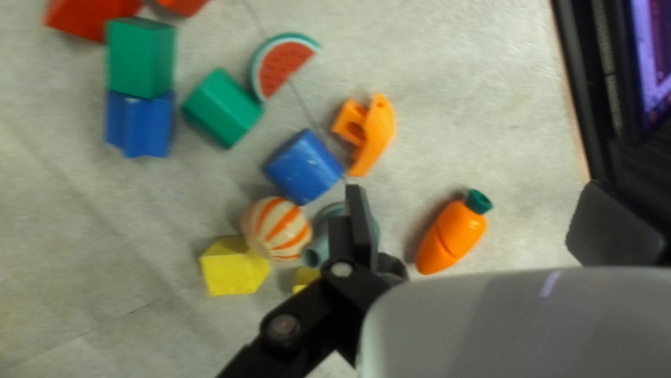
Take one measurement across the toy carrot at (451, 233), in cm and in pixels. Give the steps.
Actual span ≈ 3.4 cm
Endpoints: (434, 220), (471, 249)
Span in pixels = √((471 - 434)² + (249 - 220)²) = 47 px
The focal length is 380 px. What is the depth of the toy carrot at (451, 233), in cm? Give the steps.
Distance from the camera = focal length · actual span / span in pixels = 380 · 3.4 / 47 = 27.5 cm
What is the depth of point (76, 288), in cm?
34.7
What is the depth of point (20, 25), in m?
0.248
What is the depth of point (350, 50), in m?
0.253
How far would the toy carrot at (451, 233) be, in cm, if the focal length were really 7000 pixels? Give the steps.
Distance from the camera = focal length · actual span / span in pixels = 7000 · 3.4 / 47 = 506.4 cm
